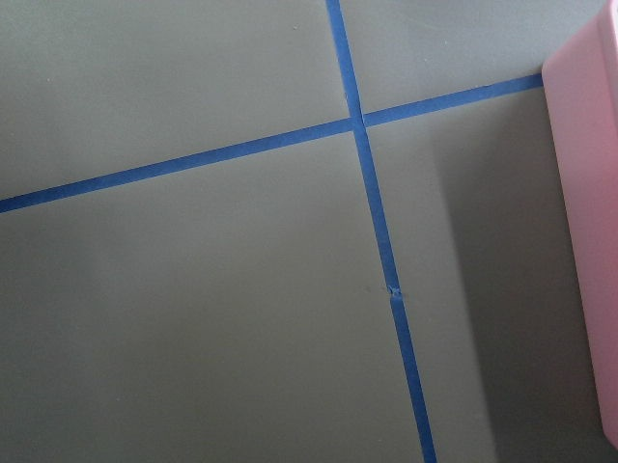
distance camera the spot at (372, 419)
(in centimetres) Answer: About 35.6 cm
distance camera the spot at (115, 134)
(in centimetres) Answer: About 34.8 cm
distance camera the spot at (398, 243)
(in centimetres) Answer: About 34.5 cm
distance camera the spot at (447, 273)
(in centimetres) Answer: About 34.5 cm
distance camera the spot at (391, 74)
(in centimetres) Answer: About 33.5 cm
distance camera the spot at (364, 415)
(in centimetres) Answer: About 35.6 cm
